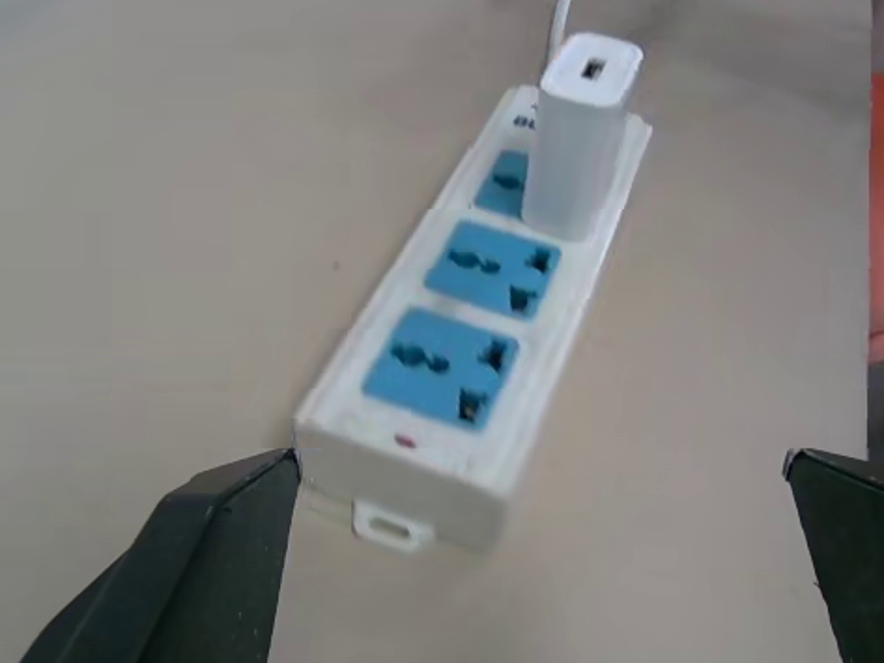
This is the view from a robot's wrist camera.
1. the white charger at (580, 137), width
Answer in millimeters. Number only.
24
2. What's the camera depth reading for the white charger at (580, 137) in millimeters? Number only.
199
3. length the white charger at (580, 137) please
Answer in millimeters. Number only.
57
